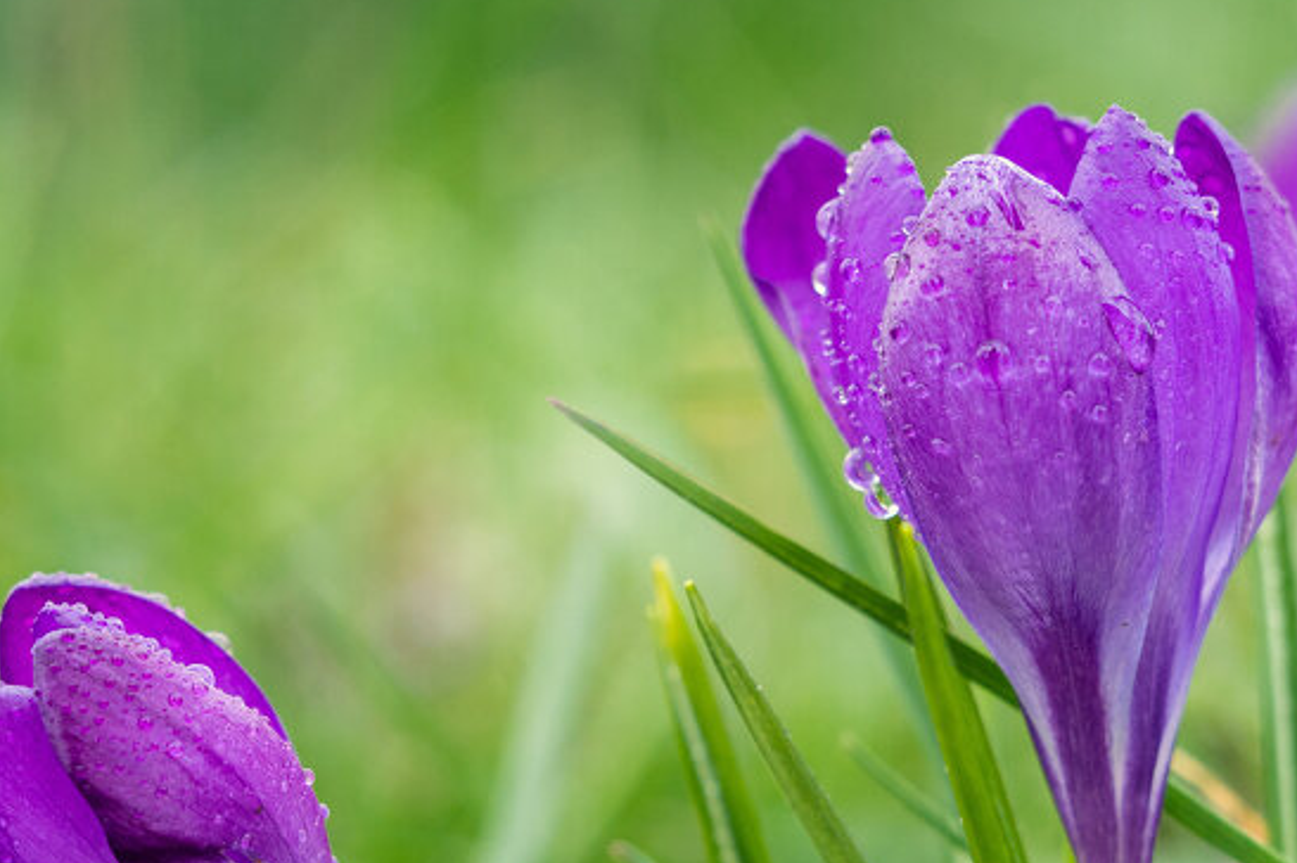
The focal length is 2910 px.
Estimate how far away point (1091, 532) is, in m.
0.203
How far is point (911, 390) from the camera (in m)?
0.199
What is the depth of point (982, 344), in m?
0.197
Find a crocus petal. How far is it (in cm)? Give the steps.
Position in the image: (1023, 418)
Edges: (973, 157), (1068, 653)
Span in pixels = √((1068 - 973)² + (653 - 157)²) = 505 px
Actual span ≈ 3.4 cm
Distance = focal length · actual span / span in pixels = 2910 · 3.4 / 505 = 19.6 cm
